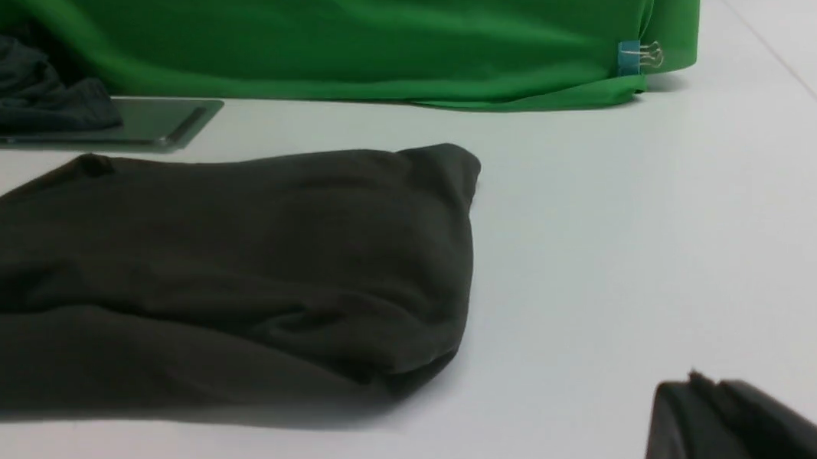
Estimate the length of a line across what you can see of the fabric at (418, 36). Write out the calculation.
True size ≈ 62.4 cm
Edge pixels: (58, 36), (697, 36)
Size in pixels = 697 - 58 = 639 px
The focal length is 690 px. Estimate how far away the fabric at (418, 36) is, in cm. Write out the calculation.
Distance = focal length · true size / size in pixels = 690 · 62.4 / 639 = 67.4 cm
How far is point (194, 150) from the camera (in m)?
0.604
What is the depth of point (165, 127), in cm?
64.1
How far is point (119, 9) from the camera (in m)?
0.682
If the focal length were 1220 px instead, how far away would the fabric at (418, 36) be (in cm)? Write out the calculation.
Distance = focal length · true size / size in pixels = 1220 · 62.4 / 639 = 119.1 cm
